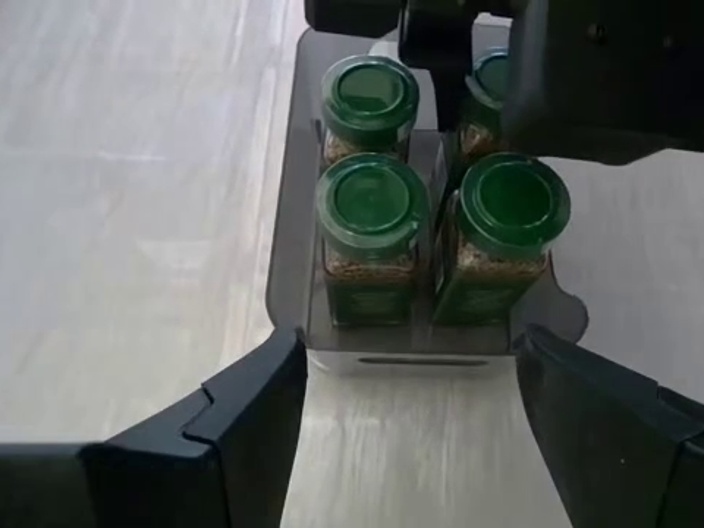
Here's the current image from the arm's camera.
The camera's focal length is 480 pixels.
Distance of pixel (302,40) from the lens? A rough figure will do. Tell me briefly. Answer: 10 inches, roughly.
What distance is pixel (153,393) from the camera at? A rough figure will do. Answer in a sentence. Answer: The camera is 10 inches from pixel (153,393).
What's the spatial distance between pixel (132,291) and pixel (302,40)? A rough figure will do. Tell me briefly. Answer: Looks like 7 inches.
